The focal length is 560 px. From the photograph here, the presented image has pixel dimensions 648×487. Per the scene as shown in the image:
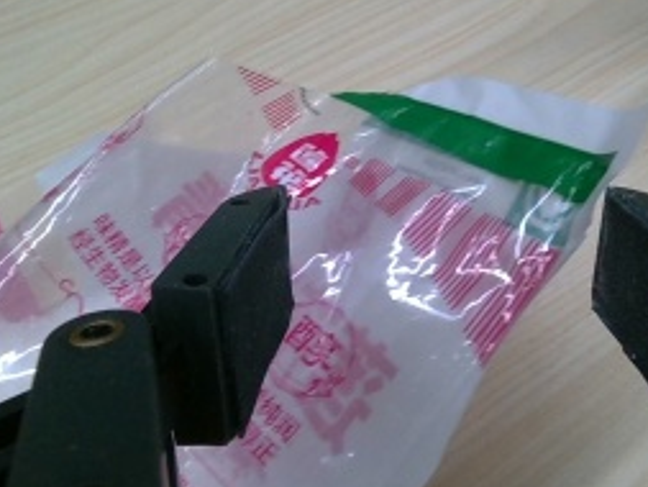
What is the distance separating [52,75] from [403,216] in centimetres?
19.9

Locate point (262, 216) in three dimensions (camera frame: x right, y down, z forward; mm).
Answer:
(-9, -4, 89)

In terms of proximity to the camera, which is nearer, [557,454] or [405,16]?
[557,454]

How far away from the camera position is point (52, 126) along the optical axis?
237 mm

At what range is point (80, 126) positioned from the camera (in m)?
0.235

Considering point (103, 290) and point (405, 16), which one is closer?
point (103, 290)

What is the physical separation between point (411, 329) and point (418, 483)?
0.095ft

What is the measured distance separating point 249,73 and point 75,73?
0.145 m

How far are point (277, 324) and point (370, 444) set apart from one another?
35mm

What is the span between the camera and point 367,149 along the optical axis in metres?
0.143

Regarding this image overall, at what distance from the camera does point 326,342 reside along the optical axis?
0.117 metres

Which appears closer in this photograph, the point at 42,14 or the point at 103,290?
the point at 103,290

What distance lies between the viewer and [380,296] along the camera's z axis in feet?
0.385

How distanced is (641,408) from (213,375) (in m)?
0.121

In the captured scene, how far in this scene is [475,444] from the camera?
0.468ft

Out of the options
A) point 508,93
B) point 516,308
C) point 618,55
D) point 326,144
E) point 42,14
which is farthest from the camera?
point 42,14

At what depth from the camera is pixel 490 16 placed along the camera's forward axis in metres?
0.235

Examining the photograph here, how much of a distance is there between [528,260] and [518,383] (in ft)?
0.191

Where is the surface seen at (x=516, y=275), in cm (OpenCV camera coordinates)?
(3.7, 0.6, 10.5)

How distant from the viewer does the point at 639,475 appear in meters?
0.131

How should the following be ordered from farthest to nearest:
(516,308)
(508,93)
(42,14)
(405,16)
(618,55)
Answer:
1. (42,14)
2. (405,16)
3. (618,55)
4. (508,93)
5. (516,308)

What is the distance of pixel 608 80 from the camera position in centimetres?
20.3

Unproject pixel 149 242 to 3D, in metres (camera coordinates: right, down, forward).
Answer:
(-0.039, 0.000, 0.136)
